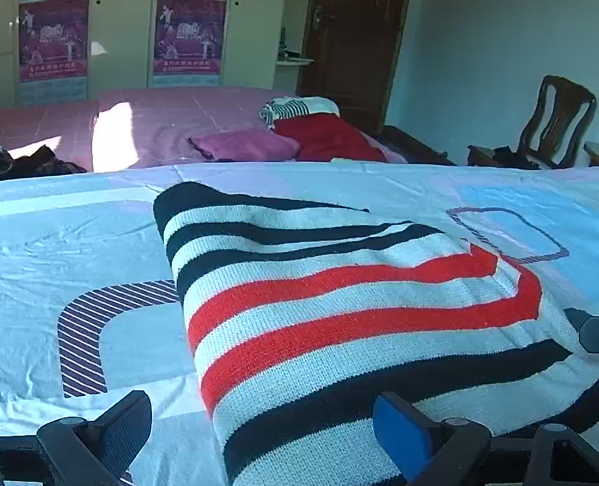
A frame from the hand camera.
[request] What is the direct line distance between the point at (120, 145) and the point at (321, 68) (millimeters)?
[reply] 2273 mm
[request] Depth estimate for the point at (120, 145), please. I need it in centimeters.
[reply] 124.3 cm
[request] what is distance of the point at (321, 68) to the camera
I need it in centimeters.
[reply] 315.9 cm
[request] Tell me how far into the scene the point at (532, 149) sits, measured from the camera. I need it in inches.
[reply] 94.8 in
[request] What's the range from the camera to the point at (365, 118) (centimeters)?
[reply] 355.0 cm
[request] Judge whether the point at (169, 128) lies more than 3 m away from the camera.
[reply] No
